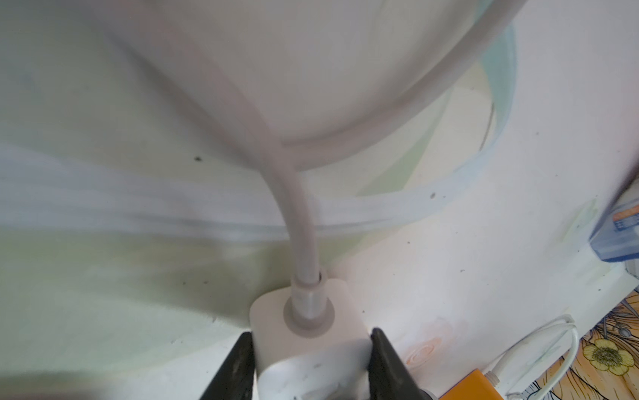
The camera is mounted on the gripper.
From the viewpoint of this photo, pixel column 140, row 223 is 65 millimetres away.
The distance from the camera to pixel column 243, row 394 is 77 millimetres.
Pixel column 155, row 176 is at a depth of 62 millimetres.
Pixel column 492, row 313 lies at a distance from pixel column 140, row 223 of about 264 millimetres.
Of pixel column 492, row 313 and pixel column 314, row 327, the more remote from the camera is pixel column 492, row 313.
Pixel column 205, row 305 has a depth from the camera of 87 millimetres.
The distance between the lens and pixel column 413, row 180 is 102 millimetres.
